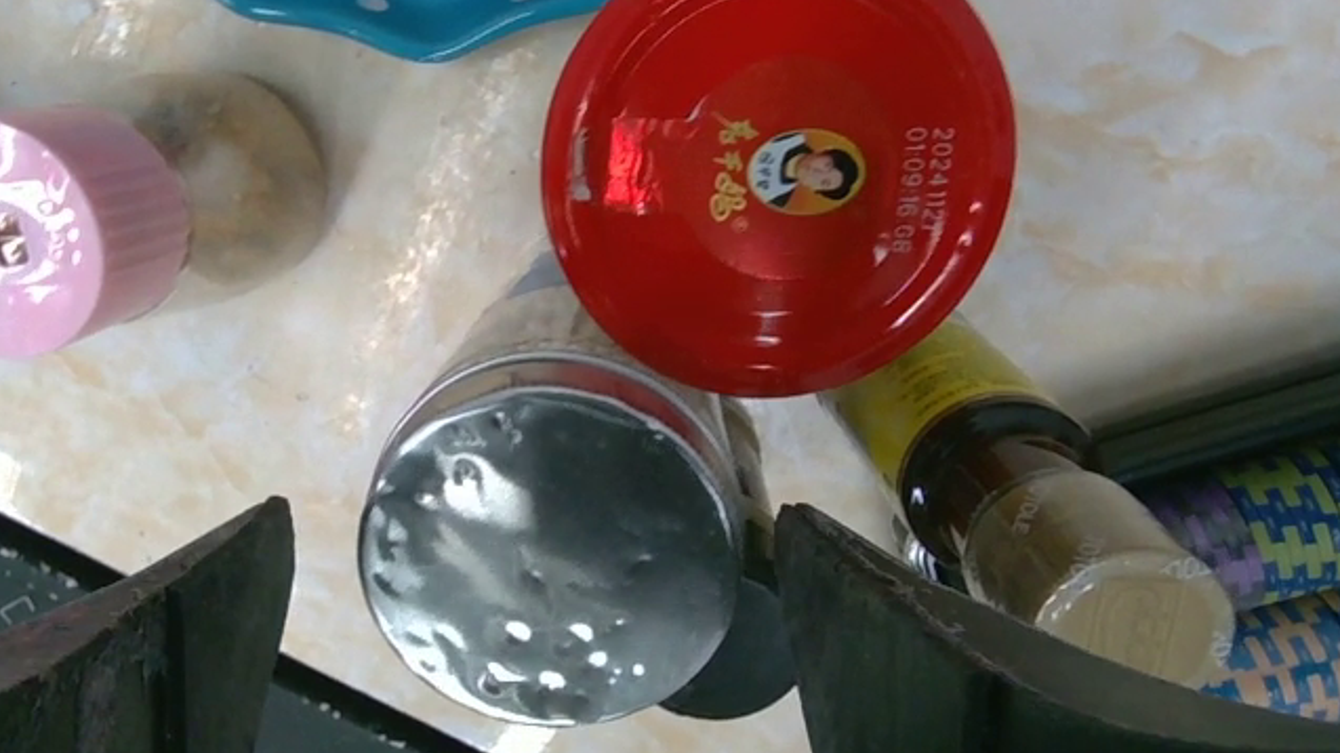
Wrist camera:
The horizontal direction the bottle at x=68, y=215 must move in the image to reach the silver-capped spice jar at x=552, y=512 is right.
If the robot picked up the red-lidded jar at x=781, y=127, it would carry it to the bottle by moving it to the left in the frame.
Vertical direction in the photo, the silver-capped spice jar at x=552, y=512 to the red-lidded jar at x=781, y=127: up.
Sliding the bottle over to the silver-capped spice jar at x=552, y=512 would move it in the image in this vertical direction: down.
